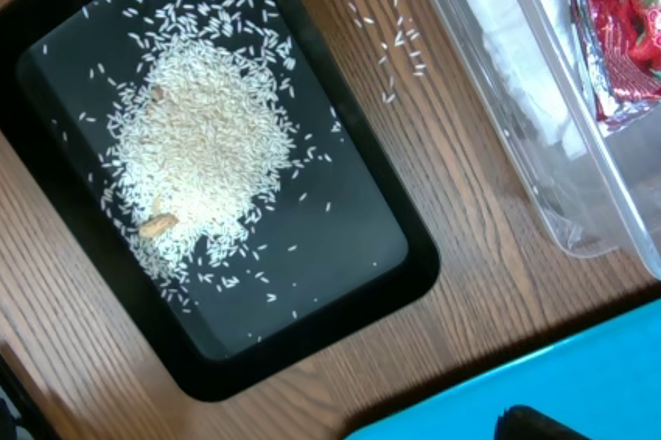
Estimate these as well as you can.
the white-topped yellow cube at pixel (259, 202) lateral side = not in frame
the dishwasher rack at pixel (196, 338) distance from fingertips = dishwasher rack not visible
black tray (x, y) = (363, 277)
